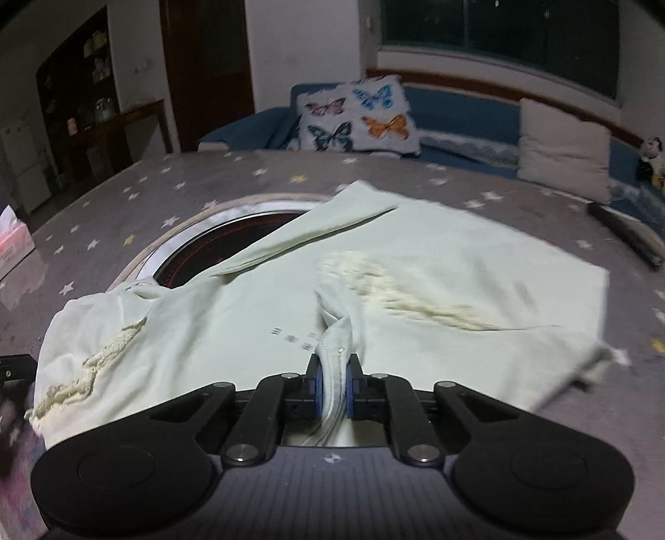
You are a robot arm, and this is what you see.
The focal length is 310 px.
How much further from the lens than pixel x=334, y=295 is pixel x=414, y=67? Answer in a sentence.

Pixel x=414, y=67 sits 1.64 m further back.

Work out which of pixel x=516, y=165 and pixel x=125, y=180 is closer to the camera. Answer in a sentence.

It's pixel x=125, y=180.

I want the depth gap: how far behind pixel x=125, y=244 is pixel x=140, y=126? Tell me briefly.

Around 1.93 m, I think.

